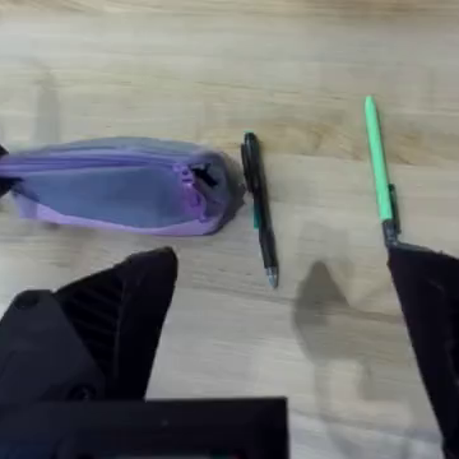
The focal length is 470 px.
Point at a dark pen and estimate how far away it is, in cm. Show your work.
Pixel: (250, 148)
Edges: (247, 133), (275, 287)
Apparent span = √((275 - 247)² + (287 - 133)²) = 157 px
Actual span ≈ 14.4 cm
Distance from the camera = focal length · actual span / apparent span = 470 · 14.4 / 157 = 43.1 cm
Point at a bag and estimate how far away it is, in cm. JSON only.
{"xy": [142, 185], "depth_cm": 37.3}
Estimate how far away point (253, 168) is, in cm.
42.8
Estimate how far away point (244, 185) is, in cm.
43.8
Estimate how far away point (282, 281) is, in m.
0.42
